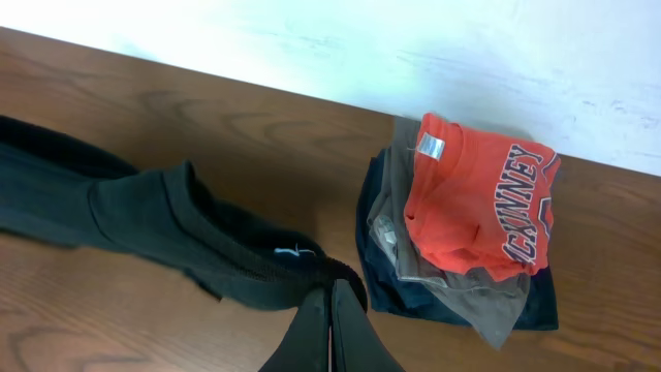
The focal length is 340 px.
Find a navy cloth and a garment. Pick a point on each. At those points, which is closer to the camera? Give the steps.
Navy cloth: pixel (400, 298), depth ≈ 48.5 cm
Garment: pixel (482, 227), depth ≈ 41.3 cm
Depths: 41.3 < 48.5
Answer: garment
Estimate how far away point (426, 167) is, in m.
0.47
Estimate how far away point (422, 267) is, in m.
0.43
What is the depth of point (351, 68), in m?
0.60
